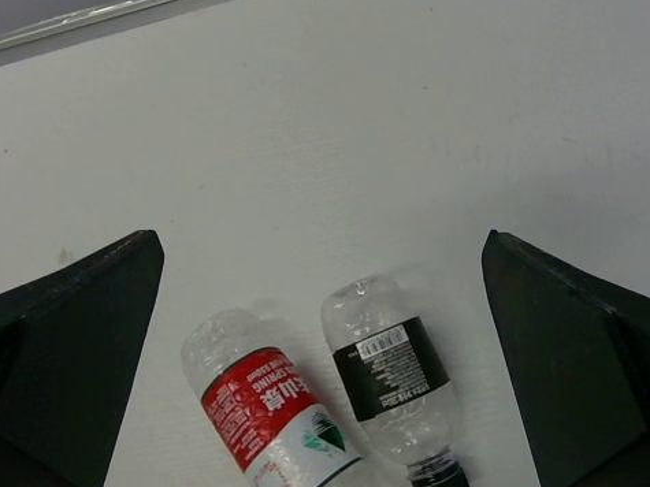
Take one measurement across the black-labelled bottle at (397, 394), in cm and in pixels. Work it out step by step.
Real size ≈ 5.9 cm
Edges: (356, 416), (445, 371)
Size in the image = √((445 − 356)² + (416 − 371)²) = 100 px
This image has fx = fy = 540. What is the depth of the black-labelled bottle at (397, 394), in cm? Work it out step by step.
Distance from the camera = focal length × real size ÷ size in the image = 540 × 5.9 ÷ 100 = 31.9 cm
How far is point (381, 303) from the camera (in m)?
0.332
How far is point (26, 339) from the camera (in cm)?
8.4
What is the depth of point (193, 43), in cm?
55.7
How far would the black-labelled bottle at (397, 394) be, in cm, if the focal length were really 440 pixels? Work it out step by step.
Distance from the camera = focal length × real size ÷ size in the image = 440 × 5.9 ÷ 100 = 26.0 cm
